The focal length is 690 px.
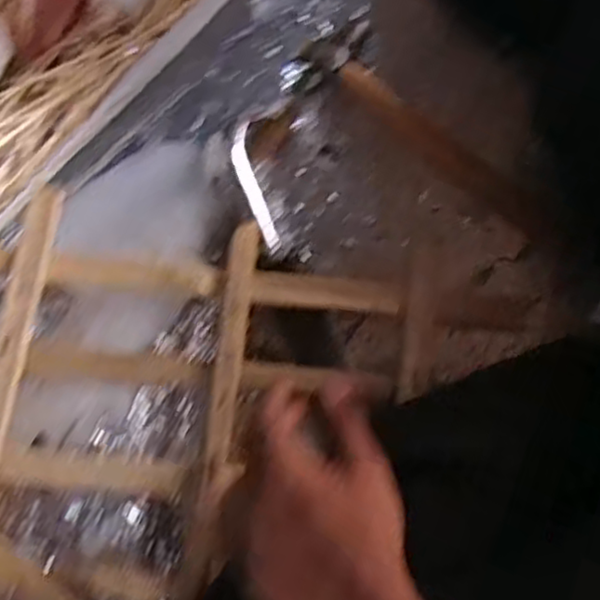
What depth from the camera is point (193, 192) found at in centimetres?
55.4

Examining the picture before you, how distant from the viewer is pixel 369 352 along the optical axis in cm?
53.0

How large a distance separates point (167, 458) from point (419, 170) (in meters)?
0.285

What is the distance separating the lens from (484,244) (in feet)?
1.742

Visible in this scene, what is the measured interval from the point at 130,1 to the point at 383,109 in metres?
0.716

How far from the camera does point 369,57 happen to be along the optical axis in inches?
21.90

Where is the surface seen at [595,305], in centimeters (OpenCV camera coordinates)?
(21.8, 0.4, 48.9)

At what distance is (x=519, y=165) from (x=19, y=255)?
1.264ft

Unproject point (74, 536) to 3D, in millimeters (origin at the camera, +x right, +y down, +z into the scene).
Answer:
(-144, 150, 515)

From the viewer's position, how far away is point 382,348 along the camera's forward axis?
529 millimetres

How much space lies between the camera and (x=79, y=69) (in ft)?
3.701

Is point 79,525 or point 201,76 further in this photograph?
point 201,76

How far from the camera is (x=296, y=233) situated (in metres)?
0.557

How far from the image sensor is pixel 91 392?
1.778 feet

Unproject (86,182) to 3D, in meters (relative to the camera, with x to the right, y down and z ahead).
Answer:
(-0.171, -0.099, 0.584)

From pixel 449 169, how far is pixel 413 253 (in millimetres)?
75

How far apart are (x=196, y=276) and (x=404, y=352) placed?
16.5cm

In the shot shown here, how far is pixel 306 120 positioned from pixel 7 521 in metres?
0.350

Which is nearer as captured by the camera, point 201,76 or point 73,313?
point 73,313

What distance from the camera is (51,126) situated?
1.164m
